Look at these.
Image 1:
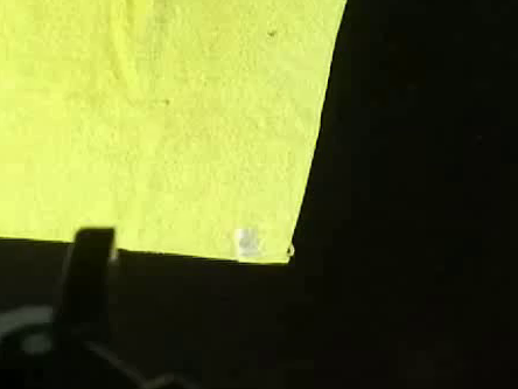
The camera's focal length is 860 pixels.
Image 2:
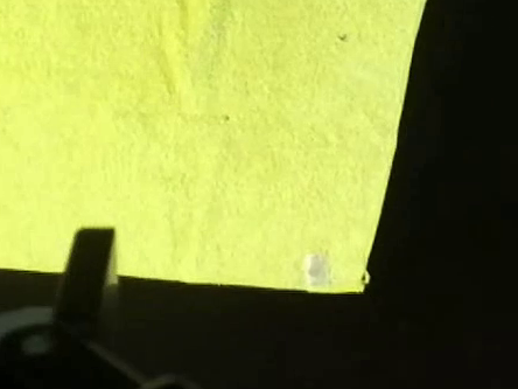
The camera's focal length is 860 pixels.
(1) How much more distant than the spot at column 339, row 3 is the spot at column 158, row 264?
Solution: 11.1 centimeters
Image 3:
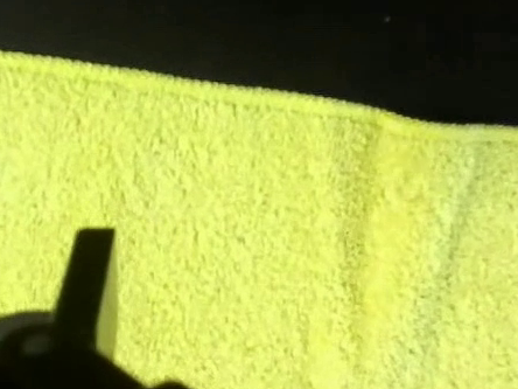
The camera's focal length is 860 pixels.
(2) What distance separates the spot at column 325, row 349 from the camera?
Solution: 31.8 centimeters
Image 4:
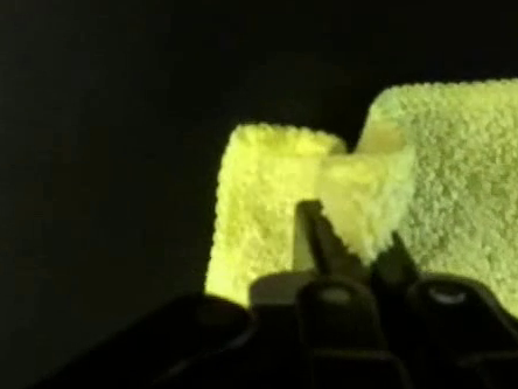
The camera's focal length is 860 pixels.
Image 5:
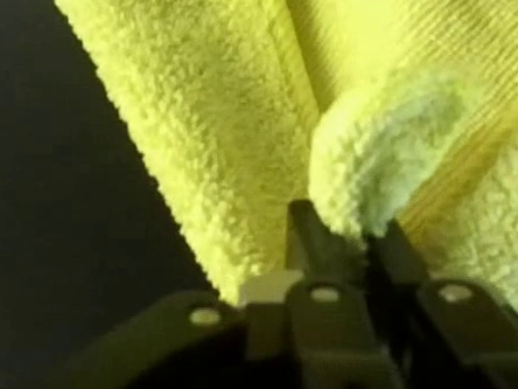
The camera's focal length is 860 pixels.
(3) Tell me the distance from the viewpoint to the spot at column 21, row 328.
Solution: 39.1 centimeters
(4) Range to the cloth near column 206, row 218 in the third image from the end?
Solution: 29.4 centimeters
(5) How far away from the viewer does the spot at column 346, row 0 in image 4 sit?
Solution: 17.6 centimeters
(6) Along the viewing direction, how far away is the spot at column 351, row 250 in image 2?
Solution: 76.3 centimeters
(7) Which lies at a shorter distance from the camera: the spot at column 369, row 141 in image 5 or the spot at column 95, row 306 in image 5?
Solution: the spot at column 369, row 141 in image 5
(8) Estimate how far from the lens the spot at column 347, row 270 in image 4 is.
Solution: 14.1 centimeters
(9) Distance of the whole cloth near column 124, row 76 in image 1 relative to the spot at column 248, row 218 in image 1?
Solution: 19.5 centimeters
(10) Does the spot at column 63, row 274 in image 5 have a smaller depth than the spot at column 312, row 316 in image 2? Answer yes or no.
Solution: yes
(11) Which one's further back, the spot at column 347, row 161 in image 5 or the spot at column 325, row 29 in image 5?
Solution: the spot at column 325, row 29 in image 5
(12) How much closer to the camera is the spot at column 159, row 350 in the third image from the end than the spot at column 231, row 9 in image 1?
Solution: 39.9 centimeters
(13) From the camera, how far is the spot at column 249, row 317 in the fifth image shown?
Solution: 13.0 centimeters
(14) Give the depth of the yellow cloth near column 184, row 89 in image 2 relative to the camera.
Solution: 65.3 centimeters
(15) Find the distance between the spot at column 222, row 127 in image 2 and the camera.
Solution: 67.5 centimeters
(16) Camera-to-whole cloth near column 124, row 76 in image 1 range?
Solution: 72.6 centimeters
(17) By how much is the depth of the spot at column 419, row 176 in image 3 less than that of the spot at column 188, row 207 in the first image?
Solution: 51.5 centimeters
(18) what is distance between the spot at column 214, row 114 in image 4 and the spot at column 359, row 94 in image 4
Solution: 3.1 centimeters
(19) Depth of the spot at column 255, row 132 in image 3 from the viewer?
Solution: 28.5 centimeters
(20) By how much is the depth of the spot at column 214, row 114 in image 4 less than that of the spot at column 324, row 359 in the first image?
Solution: 77.6 centimeters
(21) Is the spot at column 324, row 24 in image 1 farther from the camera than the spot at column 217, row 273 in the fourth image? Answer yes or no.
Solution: yes
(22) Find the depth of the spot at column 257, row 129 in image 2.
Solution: 68.1 centimeters
